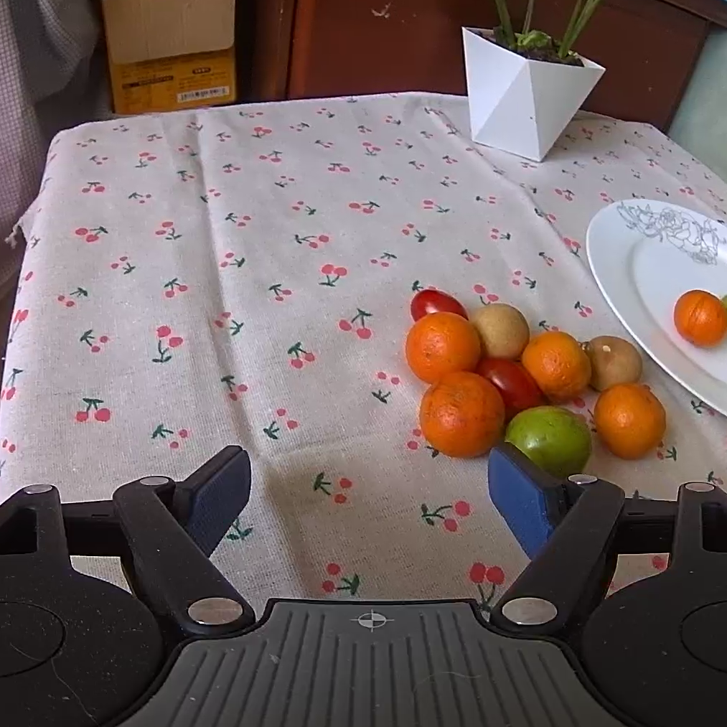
Q1. In the picture, would the cherry tomato @ (430,301) be moved right or left to get to the green fruit @ (553,437)?
A1. right

Q2. Check this for me: is the orange @ (462,407) narrower than 0.72 inches? (Y/N)
A2. N

Q3. To land on the cherry tomato @ (430,301), should the green fruit @ (553,437) move up or down on screen?
A3. up

Q4. If the orange @ (462,407) had to go to where the green fruit @ (553,437) is, what would the move be in the camera's left/right, up/down and forward/back directions? Report lengths in inches. Use signs: + is right and up and forward.
A4. 1.2, -0.4, -0.3

